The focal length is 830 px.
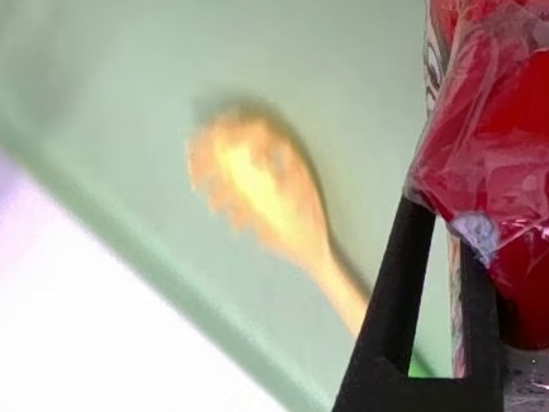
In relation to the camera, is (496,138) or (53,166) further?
(53,166)

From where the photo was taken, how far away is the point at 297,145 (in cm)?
27.5

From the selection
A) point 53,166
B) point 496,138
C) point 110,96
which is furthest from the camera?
point 53,166

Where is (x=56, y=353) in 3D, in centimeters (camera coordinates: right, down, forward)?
(-11.6, 8.0, 50.0)

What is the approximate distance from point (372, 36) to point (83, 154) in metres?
0.162

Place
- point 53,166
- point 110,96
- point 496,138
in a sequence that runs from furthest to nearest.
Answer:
1. point 53,166
2. point 110,96
3. point 496,138

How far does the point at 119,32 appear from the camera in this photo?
0.975 ft

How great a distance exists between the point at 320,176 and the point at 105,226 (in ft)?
0.435

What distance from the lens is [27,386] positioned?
21.73 inches

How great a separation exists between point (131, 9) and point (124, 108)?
0.046m

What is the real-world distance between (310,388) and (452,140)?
29.5 cm

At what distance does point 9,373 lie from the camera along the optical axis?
1.818ft

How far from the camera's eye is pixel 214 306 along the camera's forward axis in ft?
1.227

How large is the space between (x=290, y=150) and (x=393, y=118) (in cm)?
3.8

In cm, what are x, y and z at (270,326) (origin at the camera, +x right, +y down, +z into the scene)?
(0.0, 5.0, 36.1)

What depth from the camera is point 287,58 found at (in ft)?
0.856

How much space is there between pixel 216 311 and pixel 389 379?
11.70 inches

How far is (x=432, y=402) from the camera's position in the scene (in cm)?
7.7

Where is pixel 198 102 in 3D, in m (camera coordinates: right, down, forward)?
(-0.025, -0.036, 0.297)

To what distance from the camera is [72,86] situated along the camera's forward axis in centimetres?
33.2

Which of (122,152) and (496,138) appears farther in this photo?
(122,152)

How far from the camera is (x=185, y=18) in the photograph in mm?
276
